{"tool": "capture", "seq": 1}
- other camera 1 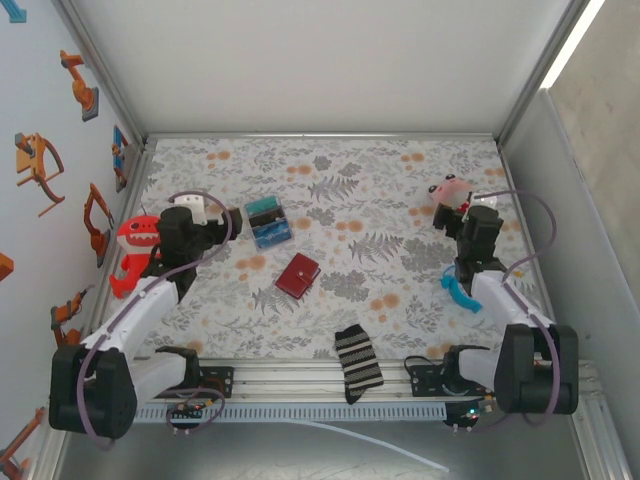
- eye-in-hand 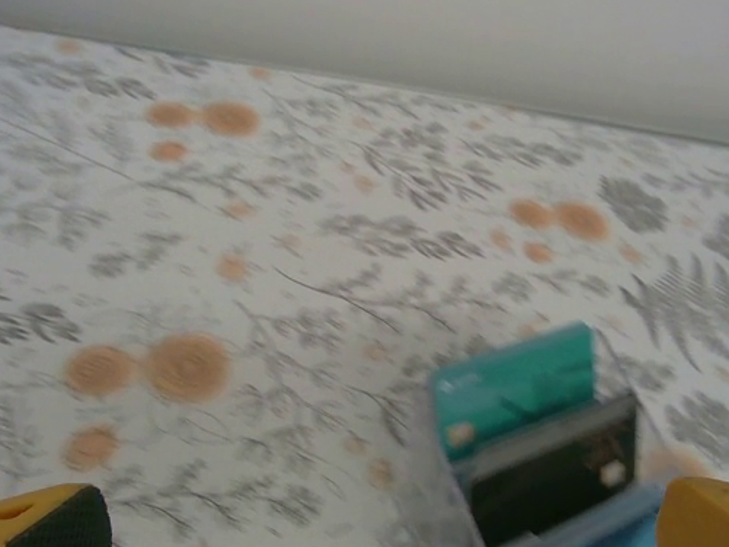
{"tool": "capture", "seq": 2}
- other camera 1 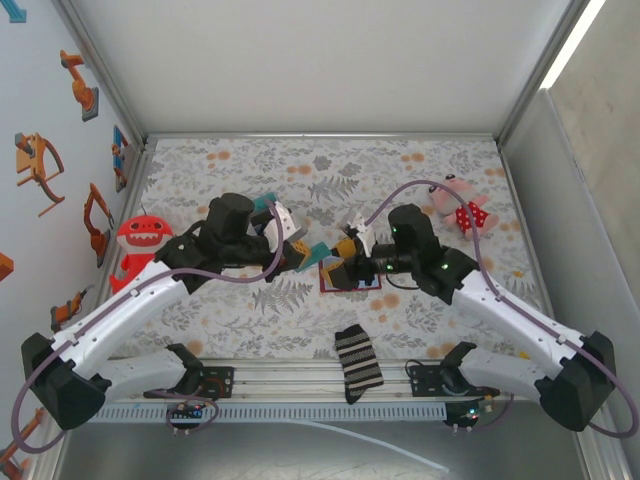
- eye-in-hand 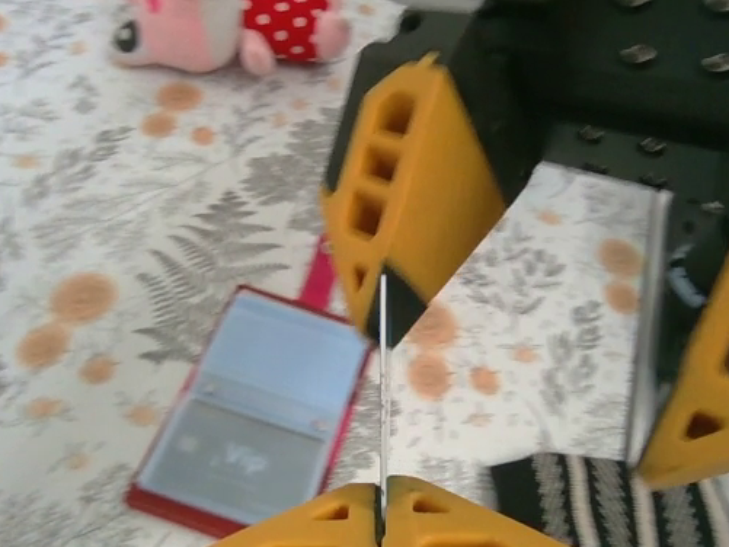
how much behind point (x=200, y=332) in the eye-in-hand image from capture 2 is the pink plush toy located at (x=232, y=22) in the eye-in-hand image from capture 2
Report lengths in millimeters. 122
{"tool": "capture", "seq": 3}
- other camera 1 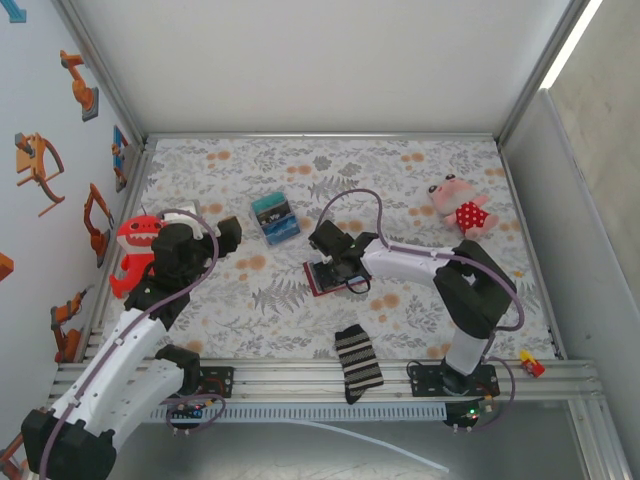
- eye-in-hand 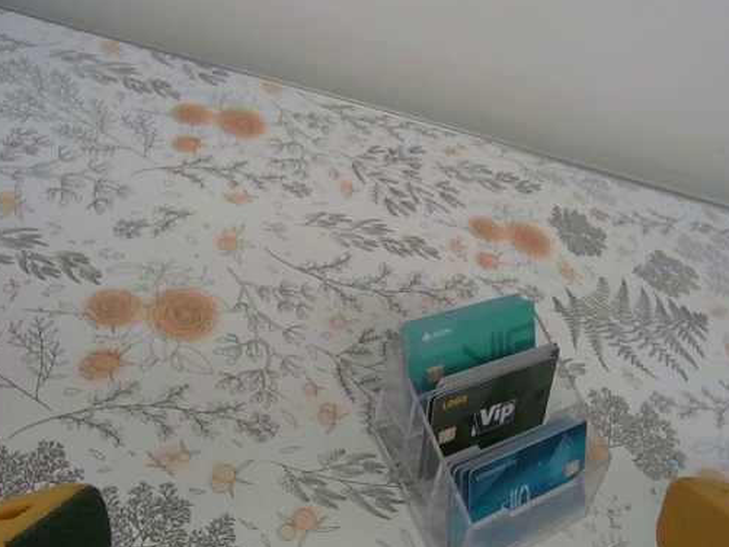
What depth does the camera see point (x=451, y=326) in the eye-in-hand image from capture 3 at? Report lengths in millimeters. 311
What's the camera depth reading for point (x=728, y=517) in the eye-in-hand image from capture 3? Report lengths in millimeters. 74
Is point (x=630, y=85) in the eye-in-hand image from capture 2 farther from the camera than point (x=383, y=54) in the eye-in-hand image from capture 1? Nope
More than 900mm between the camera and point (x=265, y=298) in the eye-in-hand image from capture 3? Nope
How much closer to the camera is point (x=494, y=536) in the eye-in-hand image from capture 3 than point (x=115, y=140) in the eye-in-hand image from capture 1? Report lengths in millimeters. 92
